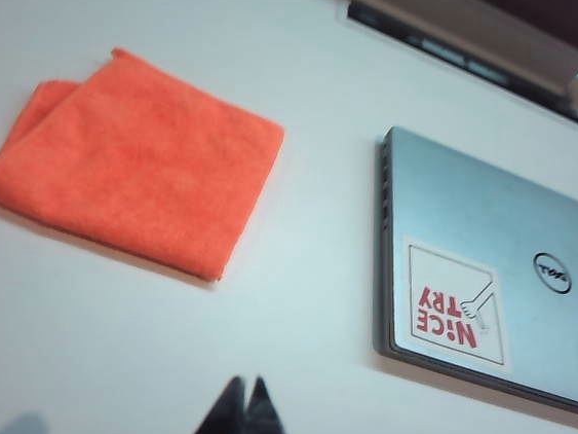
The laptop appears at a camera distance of 368 mm.
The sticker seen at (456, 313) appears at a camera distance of 345 mm.
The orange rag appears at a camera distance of 321 mm.
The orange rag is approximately 166 mm in width.
